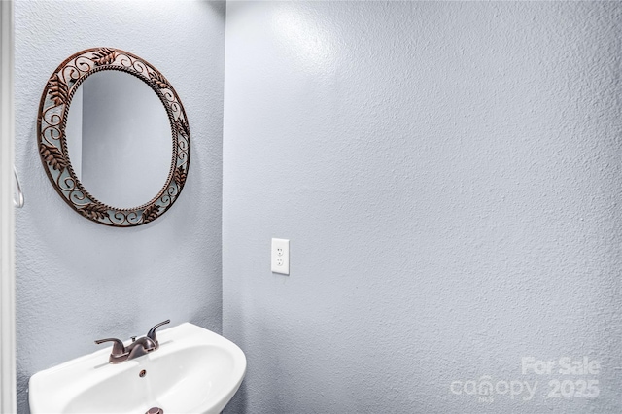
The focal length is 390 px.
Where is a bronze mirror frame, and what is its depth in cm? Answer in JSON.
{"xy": [58, 141], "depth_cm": 118.8}
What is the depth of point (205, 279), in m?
1.603
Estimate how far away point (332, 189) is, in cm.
136.4
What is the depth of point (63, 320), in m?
1.214
